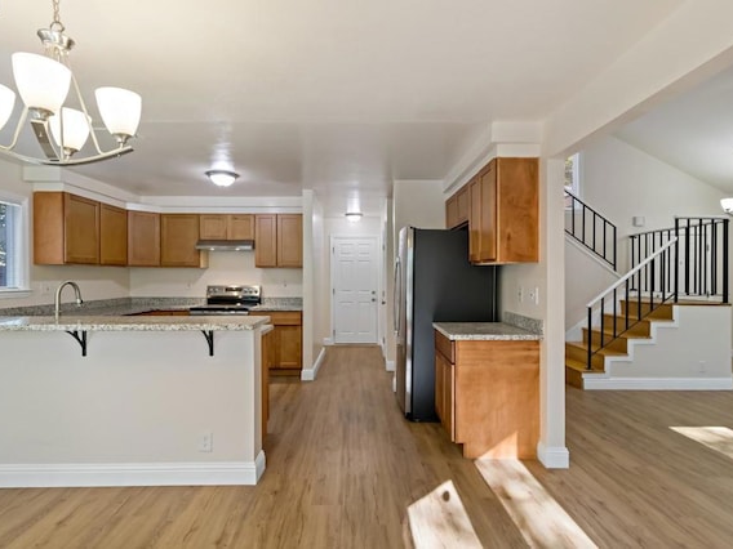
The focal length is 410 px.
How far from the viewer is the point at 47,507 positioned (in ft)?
7.68

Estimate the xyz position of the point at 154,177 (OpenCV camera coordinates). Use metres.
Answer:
(-2.36, -1.08, 4.56)

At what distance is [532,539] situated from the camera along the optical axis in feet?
6.95

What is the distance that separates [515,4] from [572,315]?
5359mm

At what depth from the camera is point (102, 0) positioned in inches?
64.2

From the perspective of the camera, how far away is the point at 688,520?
2.30 m

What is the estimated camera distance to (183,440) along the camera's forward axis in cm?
264

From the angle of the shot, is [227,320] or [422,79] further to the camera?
[227,320]

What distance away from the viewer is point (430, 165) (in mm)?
4201

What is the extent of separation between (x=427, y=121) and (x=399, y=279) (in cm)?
161

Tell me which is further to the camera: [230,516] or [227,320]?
[227,320]

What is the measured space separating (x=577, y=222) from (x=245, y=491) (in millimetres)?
6280

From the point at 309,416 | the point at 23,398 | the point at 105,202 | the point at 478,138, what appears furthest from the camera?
the point at 105,202

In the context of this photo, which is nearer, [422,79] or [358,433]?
[422,79]

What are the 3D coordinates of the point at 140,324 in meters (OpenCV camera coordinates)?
(-1.38, 0.30, 2.50)

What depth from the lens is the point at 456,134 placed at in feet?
10.6

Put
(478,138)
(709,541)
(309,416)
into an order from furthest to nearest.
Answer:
(309,416)
(478,138)
(709,541)

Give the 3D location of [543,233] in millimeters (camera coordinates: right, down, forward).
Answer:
(1264, -290, 2980)

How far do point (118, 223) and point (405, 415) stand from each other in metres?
4.20

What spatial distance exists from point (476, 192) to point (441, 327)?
45.9 inches

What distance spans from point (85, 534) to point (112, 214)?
13.1 feet

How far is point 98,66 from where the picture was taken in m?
2.16

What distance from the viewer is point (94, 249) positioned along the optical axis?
15.4 ft
